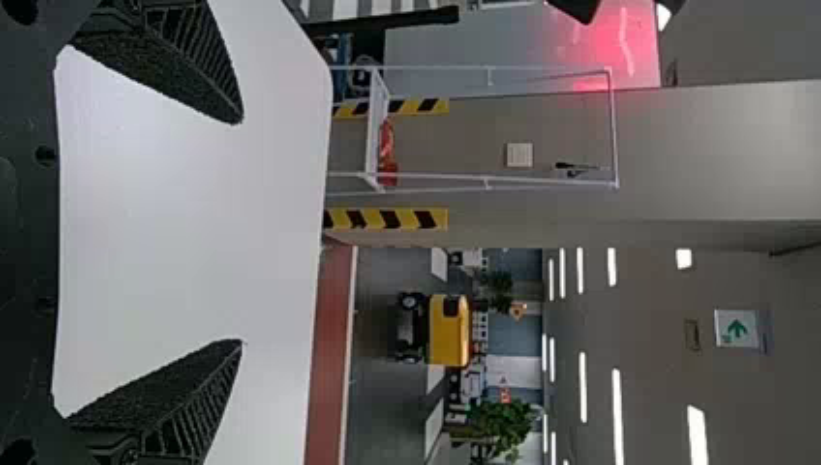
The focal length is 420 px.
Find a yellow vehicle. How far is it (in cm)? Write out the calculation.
Pixel: (434, 322)
Opposite edges: (432, 363), (436, 295)
Size in the image = √((436 − 432)² + (363 − 295)²) = 68 px
Physical size ≈ 72.1 cm
Depth = focal length × physical size / size in the image = 420 × 72.1 / 68 = 445.3 cm
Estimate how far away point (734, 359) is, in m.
2.943
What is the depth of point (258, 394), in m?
0.462
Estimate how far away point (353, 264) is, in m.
3.197
